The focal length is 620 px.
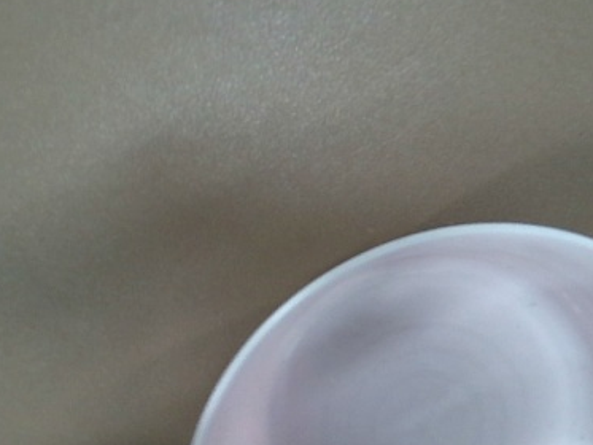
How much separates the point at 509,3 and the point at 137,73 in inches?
3.55

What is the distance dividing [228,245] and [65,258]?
0.040m

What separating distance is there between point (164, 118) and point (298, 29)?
0.038m

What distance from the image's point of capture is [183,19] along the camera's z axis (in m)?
0.150

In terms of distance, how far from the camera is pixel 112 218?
153mm

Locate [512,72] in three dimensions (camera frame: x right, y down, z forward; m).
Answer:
(0.053, -0.036, 0.154)

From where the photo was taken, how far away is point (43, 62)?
0.149 m

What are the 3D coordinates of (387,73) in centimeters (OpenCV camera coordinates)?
(2.2, -3.5, 15.3)

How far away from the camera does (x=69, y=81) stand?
0.150m

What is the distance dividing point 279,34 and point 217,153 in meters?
0.031

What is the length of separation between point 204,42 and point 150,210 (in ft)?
0.138

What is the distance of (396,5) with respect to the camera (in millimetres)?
151

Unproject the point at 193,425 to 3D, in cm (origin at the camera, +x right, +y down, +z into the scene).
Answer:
(-2.8, 5.4, 16.0)

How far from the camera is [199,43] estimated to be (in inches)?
5.91

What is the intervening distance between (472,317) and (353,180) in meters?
0.045

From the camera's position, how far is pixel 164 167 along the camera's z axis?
152 mm

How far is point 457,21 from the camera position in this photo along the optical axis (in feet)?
0.500

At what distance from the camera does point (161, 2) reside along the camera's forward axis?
149mm
